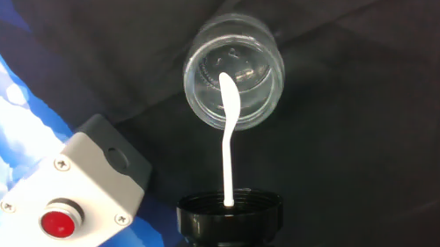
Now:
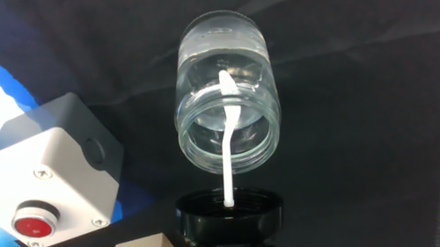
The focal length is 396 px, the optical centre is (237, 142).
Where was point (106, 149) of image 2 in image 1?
[132, 161]
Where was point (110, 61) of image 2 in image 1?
[125, 75]
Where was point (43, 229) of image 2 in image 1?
[67, 226]
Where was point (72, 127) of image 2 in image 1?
[95, 135]
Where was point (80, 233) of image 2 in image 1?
[107, 236]
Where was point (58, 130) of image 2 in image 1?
[80, 134]
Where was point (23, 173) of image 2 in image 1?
[46, 168]
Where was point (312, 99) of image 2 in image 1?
[321, 80]
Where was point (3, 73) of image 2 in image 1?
[40, 104]
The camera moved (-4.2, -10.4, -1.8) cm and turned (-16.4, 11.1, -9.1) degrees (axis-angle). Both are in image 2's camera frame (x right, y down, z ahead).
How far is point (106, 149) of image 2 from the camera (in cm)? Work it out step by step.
In image 1: (132, 161)
Lens distortion: small
Corrected for the turn = (132, 161) rotated by (16.4, -11.1, 9.1) degrees = (46, 17)
Parallax in y = 17 - 149 = -132 px
Pixels from centre = 17 - 142 = -125 px
Depth = (focal length * move down - pixels from centre * move ahead) / parallax = (396 * (-10.4) - (-125) * (-1.8)) / (-132) = (-4118.4 - 225) / (-132) = -4343.4 / (-132) = 32.9 cm
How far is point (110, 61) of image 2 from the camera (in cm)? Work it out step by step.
In image 1: (125, 75)
Lens distortion: small
Corrected for the turn = (125, 75) rotated by (16.4, -11.1, 9.1) degrees = (43, -90)
Parallax in y = -90 - 61 = -151 px
Pixels from centre = -90 - 142 = -232 px
Depth = (focal length * move down - pixels from centre * move ahead) / parallax = (396 * (-10.4) - (-232) * (-1.8)) / (-151) = (-4118.4 - 417.6) / (-151) = -4536 / (-151) = 30.0 cm
